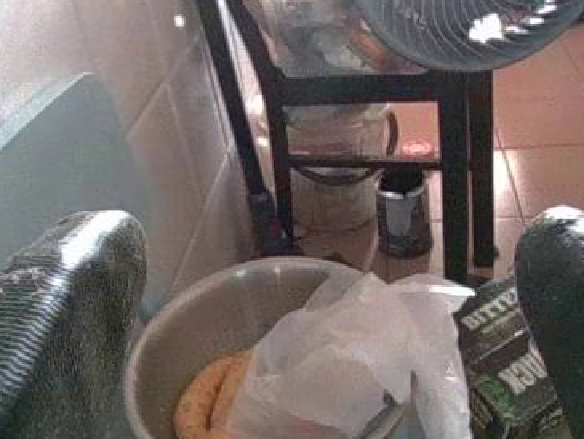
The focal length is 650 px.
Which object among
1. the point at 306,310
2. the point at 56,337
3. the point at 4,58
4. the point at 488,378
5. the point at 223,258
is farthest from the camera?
the point at 223,258

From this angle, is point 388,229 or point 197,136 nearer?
point 197,136

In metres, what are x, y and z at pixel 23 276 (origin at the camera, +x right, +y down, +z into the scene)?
(-0.031, 0.006, 0.074)

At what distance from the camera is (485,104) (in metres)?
0.947

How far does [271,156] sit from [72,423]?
100.6cm

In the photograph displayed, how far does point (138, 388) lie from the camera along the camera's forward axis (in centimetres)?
62.3

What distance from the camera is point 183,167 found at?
0.875 metres

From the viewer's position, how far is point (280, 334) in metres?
0.668

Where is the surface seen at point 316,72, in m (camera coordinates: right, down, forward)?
(0.035, -0.219, 0.968)

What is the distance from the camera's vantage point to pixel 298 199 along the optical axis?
3.762 ft

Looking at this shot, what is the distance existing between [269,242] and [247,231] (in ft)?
0.137

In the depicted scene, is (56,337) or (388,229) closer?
(56,337)

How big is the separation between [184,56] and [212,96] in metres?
0.089

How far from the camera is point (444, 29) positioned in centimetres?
60.0

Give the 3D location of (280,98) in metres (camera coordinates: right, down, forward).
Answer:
(-0.018, -0.188, 1.008)

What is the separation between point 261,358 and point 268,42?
514 millimetres

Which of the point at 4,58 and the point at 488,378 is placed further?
the point at 488,378

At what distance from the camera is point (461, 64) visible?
2.005ft

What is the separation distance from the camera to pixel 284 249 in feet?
3.540

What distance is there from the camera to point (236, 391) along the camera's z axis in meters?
0.667

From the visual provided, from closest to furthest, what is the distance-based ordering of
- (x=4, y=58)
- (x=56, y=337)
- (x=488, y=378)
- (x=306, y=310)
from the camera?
(x=56, y=337)
(x=4, y=58)
(x=306, y=310)
(x=488, y=378)

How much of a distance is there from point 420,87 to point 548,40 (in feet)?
1.091

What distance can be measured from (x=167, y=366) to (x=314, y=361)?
0.580ft
